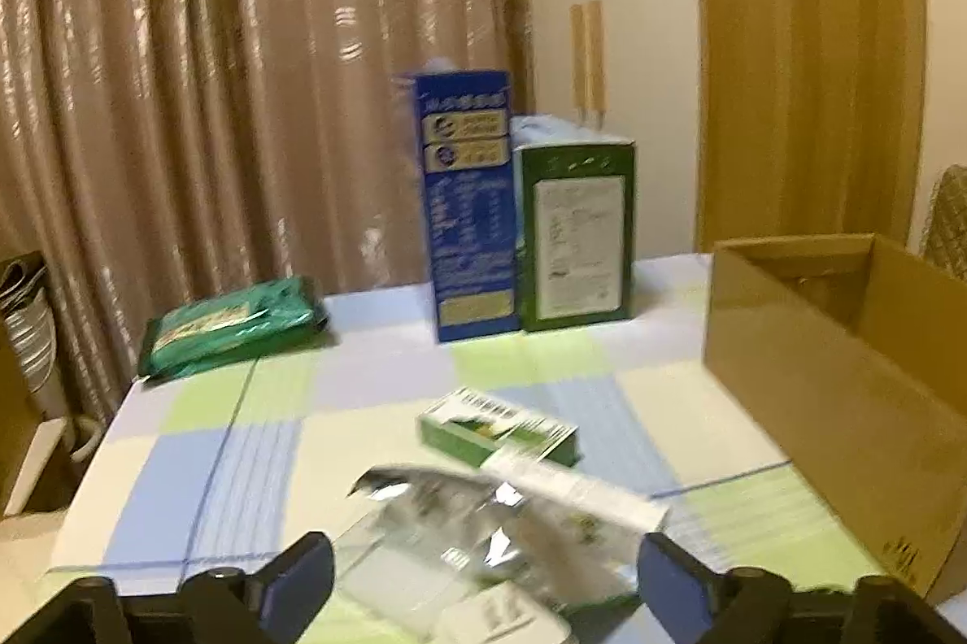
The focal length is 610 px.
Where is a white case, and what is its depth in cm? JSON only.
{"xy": [507, 641], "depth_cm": 29.6}
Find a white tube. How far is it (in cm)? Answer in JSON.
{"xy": [575, 490], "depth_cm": 38.3}
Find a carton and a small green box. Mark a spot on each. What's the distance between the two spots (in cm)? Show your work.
Carton: at (860, 397), depth ≈ 34.3 cm
Small green box: at (498, 431), depth ≈ 45.4 cm
Gap across the image ≈ 23.6 cm
Depth gap = 45.4 − 34.3 = 11.1 cm
Total distance = √(gap across the image² + depth gap²) = √(23.6² + 11.1²) = 26.1 cm
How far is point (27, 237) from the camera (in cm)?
125.6
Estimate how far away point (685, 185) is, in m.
0.840
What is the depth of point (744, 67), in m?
0.714
